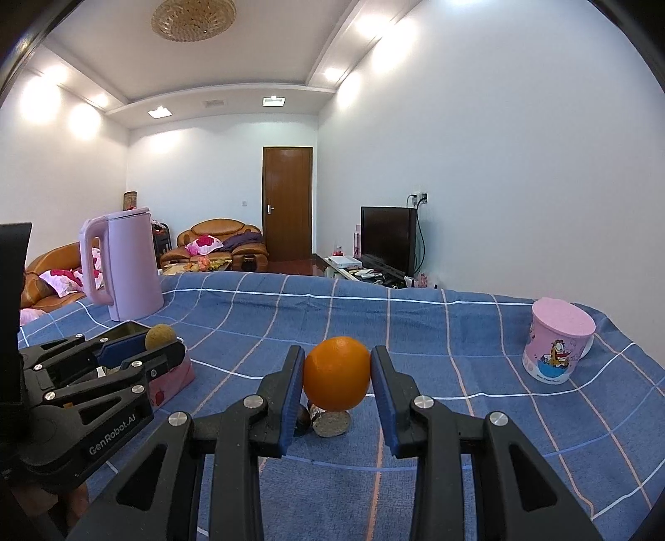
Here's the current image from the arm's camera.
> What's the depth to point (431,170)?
1.45 meters.
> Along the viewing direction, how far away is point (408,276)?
1.59 meters.
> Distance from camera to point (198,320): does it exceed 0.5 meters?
Nope.
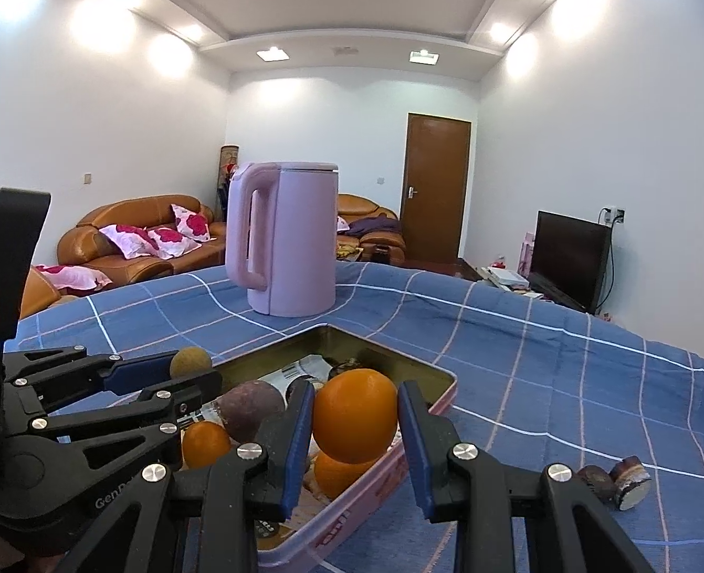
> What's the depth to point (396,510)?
0.16 meters.
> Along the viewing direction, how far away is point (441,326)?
0.41 meters.
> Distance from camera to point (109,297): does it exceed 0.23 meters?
Yep.
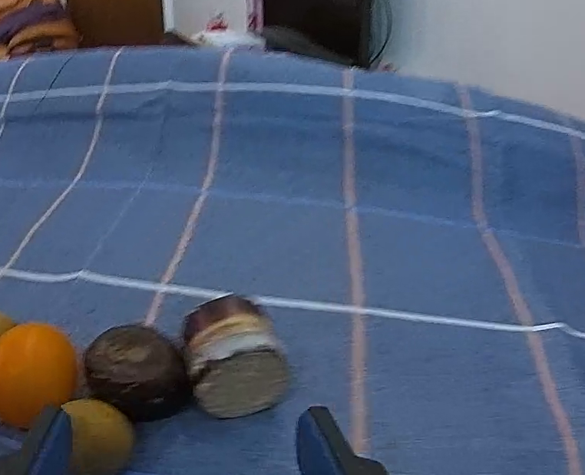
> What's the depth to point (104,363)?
0.15 meters.
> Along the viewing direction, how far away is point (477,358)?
0.19 meters.
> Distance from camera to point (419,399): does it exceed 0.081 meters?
Yep.
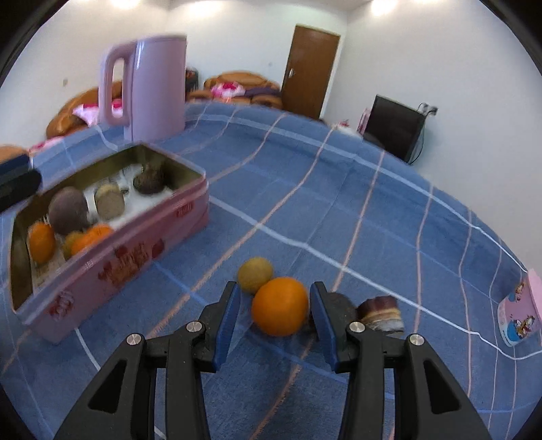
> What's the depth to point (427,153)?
1.10 meters.
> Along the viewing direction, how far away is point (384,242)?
0.21 meters.
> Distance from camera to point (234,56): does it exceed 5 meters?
Nope.
